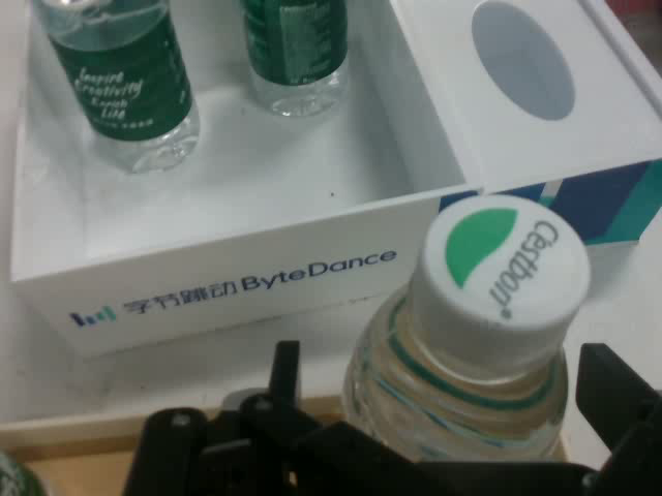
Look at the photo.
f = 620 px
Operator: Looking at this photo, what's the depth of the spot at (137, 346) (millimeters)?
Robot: About 314 mm.
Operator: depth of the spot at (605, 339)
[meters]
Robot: About 0.310 m.
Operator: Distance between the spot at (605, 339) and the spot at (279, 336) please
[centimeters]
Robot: About 16.1 cm.
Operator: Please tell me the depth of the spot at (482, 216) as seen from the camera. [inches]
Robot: About 5.0 in.
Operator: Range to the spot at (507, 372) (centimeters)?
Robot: About 12.9 cm.
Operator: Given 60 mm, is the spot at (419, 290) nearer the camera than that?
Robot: No.
